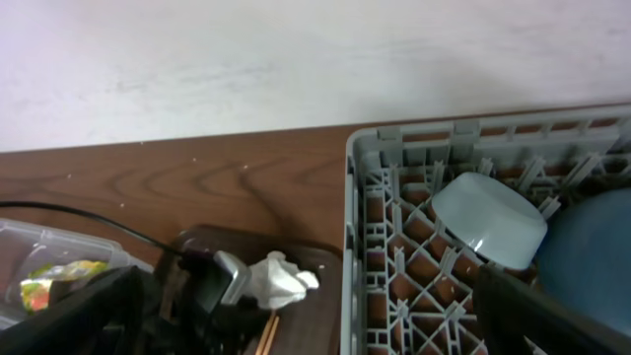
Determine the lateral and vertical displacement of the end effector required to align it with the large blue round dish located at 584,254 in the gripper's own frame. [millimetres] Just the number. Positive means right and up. +254, -120
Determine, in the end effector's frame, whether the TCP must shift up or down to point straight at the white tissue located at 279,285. down
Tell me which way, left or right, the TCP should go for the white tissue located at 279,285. left
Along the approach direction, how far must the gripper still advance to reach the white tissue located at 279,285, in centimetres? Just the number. 25.2
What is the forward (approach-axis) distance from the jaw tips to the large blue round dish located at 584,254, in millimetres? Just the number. 170
